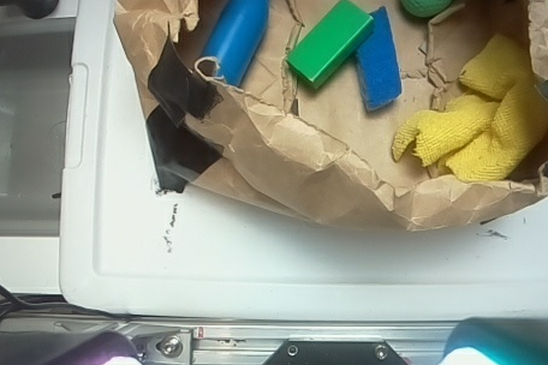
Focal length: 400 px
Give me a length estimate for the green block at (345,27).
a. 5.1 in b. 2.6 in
b
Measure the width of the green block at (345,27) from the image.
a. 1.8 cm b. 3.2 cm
b
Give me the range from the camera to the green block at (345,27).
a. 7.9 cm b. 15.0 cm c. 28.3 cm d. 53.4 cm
c
